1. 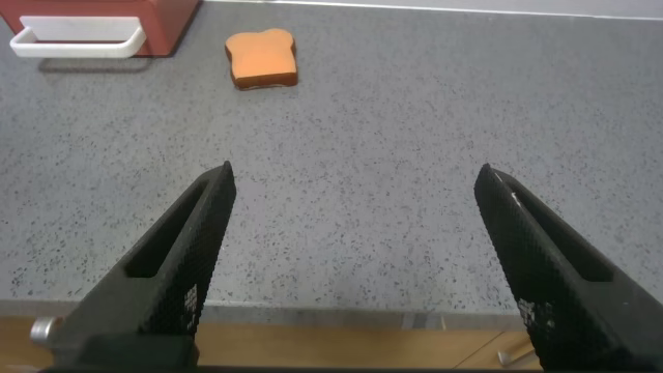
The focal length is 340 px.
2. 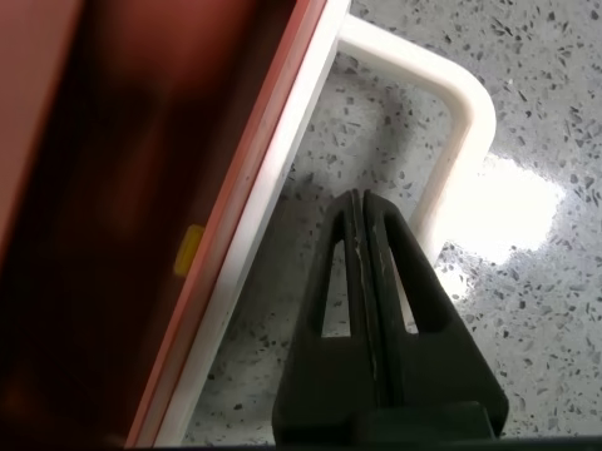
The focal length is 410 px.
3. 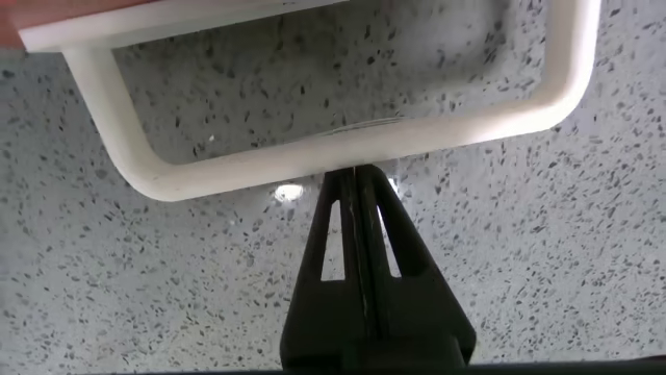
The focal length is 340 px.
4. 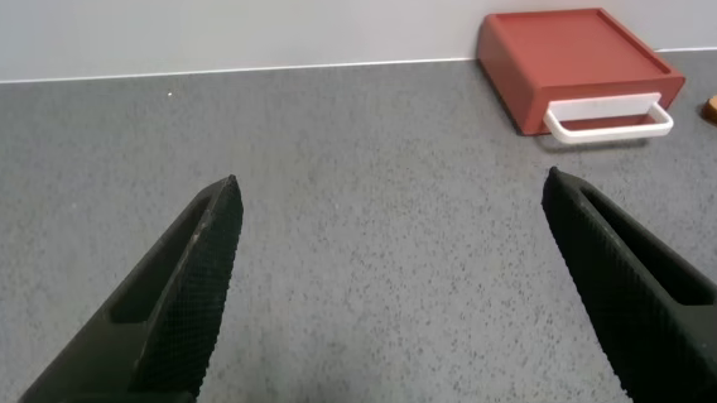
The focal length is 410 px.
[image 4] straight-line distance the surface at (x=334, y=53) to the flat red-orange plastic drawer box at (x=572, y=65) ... 36.4cm
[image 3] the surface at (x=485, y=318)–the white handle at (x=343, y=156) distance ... 14.7cm
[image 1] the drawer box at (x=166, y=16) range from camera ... 45.2cm
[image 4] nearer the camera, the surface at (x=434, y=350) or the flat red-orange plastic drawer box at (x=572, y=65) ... The surface at (x=434, y=350)
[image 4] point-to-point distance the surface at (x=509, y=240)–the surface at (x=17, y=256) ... 53.3cm
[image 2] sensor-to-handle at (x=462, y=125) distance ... 7.5cm
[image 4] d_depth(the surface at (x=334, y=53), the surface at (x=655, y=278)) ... 60.2cm
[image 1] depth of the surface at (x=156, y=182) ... 32.5cm
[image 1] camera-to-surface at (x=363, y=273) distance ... 26.8cm
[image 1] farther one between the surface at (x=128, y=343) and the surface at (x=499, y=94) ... The surface at (x=499, y=94)
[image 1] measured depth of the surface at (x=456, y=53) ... 49.8cm
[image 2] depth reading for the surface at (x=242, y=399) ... 16.6cm
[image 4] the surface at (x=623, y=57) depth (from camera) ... 55.0cm
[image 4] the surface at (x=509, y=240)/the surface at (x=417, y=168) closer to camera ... The surface at (x=509, y=240)
